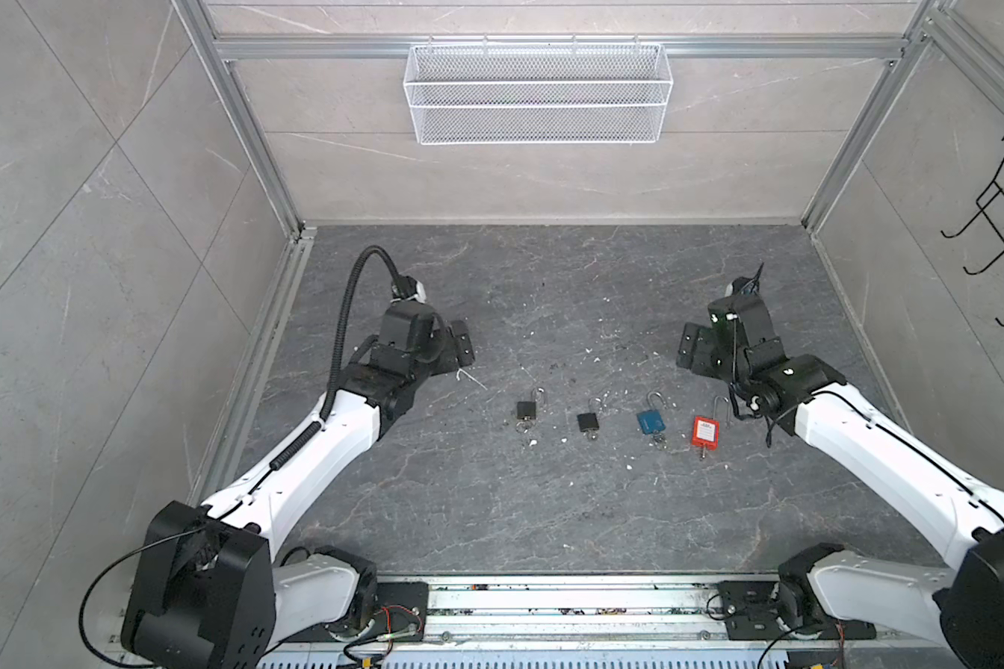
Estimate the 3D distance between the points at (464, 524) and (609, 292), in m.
0.517
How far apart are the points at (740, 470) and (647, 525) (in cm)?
18.3
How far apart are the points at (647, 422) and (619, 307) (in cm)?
24.8
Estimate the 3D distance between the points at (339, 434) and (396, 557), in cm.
37.5
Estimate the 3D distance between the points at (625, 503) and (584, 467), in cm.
8.2
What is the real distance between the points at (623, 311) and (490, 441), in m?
0.366
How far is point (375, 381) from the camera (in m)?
0.608
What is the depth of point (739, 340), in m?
0.648
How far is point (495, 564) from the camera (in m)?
0.795
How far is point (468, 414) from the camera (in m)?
0.941
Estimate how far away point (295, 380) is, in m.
0.985
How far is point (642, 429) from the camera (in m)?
0.922
